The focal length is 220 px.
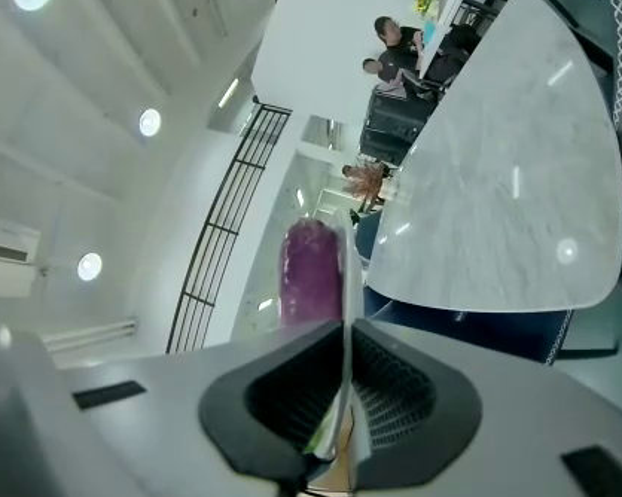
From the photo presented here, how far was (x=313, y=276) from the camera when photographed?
142mm

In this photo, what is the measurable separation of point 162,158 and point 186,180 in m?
1.016

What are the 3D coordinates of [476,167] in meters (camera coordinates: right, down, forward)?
(0.312, -0.148, 0.335)

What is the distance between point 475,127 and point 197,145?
6225 mm

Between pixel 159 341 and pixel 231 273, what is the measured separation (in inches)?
102.90

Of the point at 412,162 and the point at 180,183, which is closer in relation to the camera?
the point at 412,162

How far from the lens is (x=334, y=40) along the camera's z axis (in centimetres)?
263.6

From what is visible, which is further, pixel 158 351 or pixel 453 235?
pixel 158 351

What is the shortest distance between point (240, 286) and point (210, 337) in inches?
53.27

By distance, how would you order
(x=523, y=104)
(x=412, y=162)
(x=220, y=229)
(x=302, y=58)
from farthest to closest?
(x=220, y=229) > (x=302, y=58) > (x=412, y=162) > (x=523, y=104)

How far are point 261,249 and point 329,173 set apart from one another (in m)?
3.438

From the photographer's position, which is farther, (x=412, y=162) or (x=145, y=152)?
(x=145, y=152)

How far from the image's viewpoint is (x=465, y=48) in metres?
1.055

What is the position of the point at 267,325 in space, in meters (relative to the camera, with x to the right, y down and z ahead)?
(-1.361, 2.342, 6.917)

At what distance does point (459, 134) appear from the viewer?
17.24 inches

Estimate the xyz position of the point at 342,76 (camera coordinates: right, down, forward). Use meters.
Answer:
(0.484, -3.090, 3.332)

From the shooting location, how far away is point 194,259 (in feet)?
16.363

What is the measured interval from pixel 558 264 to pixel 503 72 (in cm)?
39.5

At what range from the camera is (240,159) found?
200.09 inches

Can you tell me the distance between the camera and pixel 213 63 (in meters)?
5.115

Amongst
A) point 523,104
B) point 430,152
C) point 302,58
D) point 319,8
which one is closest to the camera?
point 523,104

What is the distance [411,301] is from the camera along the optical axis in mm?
526

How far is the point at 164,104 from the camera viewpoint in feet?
16.373
